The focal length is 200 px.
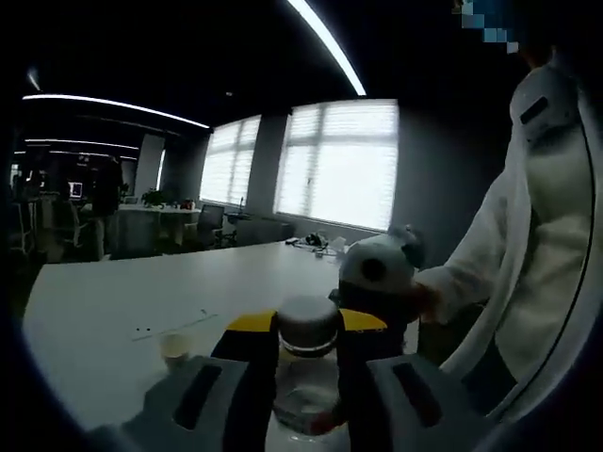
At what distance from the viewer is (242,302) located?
62.8 centimetres

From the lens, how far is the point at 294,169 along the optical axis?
2908 millimetres

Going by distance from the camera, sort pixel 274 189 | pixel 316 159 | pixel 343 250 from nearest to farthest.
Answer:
pixel 343 250 → pixel 316 159 → pixel 274 189

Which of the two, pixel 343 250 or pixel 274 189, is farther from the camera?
pixel 274 189

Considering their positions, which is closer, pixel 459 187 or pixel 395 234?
pixel 395 234

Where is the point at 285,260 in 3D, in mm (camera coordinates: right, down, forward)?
(-136, 228, 1224)

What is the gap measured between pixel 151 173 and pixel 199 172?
5.964 feet

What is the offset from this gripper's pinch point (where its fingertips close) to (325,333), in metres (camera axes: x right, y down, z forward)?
(0.012, 0.008, -0.030)

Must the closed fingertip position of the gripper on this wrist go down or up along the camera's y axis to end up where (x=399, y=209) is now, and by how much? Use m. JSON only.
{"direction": "up", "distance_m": 0.218}

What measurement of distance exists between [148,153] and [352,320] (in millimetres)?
6349

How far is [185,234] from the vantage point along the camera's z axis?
2925 millimetres

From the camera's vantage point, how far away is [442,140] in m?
1.81

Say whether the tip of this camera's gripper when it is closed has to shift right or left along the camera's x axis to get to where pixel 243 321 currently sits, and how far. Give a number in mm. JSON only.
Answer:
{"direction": "left", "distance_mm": 32}

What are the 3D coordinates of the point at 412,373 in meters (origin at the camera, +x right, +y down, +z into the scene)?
(0.036, 0.052, 0.047)

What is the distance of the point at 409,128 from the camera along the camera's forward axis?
201.4cm

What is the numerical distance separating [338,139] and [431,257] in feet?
6.37

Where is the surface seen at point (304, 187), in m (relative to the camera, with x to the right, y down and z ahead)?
(-0.041, -0.518, 2.828)

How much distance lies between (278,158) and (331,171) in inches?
35.99

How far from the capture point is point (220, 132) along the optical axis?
154.18 inches

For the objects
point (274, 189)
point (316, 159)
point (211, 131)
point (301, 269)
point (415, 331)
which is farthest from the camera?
point (211, 131)

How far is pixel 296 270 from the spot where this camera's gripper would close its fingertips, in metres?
0.95

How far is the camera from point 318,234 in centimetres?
195.0

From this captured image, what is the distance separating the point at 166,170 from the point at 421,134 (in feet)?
22.29

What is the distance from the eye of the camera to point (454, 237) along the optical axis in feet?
5.87

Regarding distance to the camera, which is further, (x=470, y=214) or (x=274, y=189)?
(x=274, y=189)

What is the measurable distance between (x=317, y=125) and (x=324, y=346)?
3028 millimetres

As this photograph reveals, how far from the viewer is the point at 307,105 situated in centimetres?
278.1
